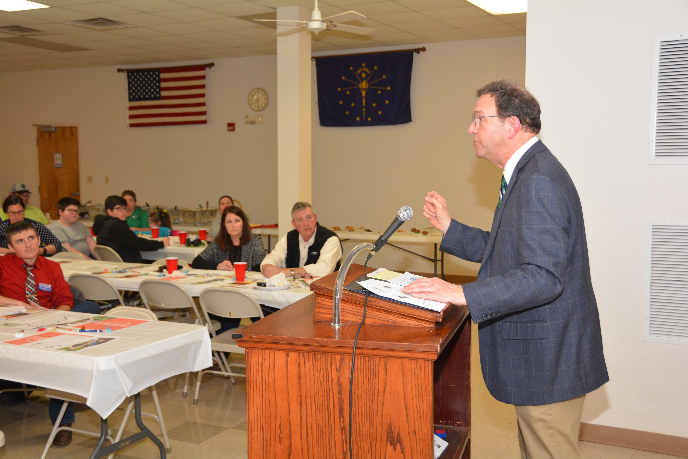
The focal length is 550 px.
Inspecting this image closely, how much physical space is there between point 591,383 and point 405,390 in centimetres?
68

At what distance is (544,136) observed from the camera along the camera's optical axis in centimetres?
321

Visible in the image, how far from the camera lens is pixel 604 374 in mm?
1794

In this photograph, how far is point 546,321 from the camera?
166 centimetres

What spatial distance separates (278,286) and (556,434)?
236 cm

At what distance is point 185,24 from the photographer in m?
7.14

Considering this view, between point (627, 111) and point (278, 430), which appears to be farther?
point (627, 111)

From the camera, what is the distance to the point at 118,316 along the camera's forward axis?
3.12 meters

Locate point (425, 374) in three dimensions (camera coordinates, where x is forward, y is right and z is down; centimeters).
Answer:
(141, 21, 37)

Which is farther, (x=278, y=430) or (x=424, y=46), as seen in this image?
(x=424, y=46)

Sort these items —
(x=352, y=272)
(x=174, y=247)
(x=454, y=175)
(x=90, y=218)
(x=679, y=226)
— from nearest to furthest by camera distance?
(x=352, y=272)
(x=679, y=226)
(x=174, y=247)
(x=454, y=175)
(x=90, y=218)

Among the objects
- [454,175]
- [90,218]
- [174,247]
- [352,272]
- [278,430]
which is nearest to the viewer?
[278,430]

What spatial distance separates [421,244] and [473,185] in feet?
3.92

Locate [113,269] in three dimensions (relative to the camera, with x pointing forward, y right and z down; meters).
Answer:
(4.79, -2.01, 0.35)

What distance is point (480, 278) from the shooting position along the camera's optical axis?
5.80 feet

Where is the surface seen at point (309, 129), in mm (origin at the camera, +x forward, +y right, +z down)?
(6992, -437, -1273)

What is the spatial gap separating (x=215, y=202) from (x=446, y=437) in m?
8.55

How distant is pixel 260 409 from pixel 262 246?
3.47 meters

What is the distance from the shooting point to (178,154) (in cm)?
1025

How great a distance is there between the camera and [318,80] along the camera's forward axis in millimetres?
8984

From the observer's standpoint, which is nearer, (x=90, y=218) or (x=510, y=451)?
(x=510, y=451)

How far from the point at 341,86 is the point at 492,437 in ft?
21.9

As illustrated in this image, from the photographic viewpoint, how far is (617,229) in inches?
121
